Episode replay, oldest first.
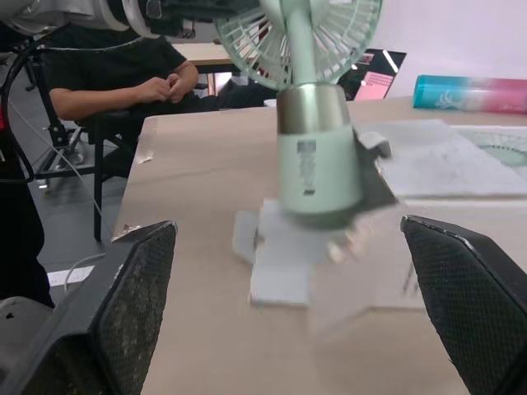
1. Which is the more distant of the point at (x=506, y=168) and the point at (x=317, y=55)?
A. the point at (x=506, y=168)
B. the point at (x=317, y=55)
B. the point at (x=317, y=55)
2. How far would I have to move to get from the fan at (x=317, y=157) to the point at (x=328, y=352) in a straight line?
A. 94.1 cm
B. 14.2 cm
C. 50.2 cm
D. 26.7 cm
B. 14.2 cm
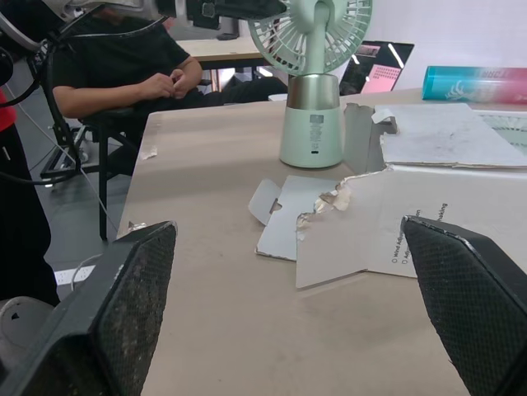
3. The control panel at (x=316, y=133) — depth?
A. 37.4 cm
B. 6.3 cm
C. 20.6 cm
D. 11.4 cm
A. 37.4 cm
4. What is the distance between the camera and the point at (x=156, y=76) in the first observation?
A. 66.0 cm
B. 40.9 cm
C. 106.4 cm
C. 106.4 cm
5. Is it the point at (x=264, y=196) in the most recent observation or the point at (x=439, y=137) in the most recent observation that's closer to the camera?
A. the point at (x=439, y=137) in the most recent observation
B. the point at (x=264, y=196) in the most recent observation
A. the point at (x=439, y=137) in the most recent observation
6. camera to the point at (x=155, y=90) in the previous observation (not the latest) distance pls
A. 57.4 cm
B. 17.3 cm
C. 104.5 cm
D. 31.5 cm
C. 104.5 cm
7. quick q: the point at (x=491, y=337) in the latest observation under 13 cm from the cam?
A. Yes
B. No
A. Yes
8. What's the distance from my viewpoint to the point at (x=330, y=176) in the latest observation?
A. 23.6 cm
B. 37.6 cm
B. 37.6 cm
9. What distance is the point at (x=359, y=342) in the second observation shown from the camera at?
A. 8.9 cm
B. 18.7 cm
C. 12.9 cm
B. 18.7 cm
